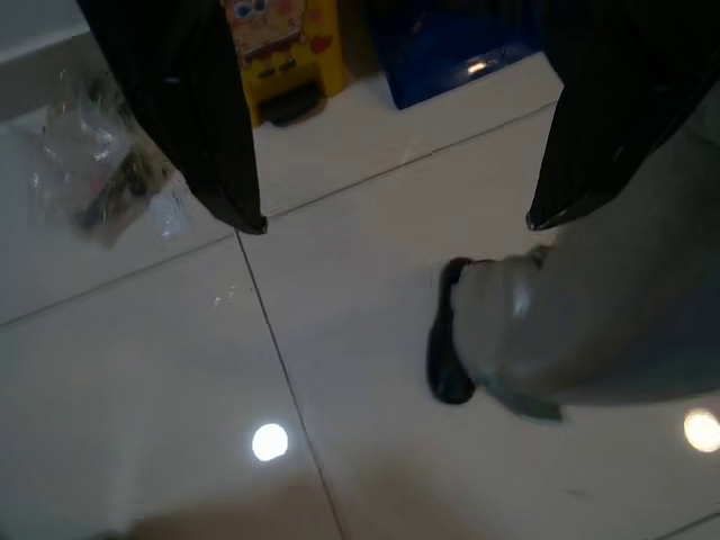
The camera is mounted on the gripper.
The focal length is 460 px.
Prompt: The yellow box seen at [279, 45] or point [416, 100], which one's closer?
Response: The yellow box seen at [279, 45] is in front.

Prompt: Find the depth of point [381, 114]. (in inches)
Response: 25.6 inches from the camera.

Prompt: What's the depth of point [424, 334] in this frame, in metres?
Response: 0.629 metres from the camera.

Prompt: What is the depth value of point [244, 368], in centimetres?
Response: I'd estimate 61.0 centimetres.

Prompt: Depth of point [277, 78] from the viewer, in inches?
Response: Roughly 24.5 inches.

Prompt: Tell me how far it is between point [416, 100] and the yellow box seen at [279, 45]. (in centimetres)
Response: It's about 22.6 centimetres.

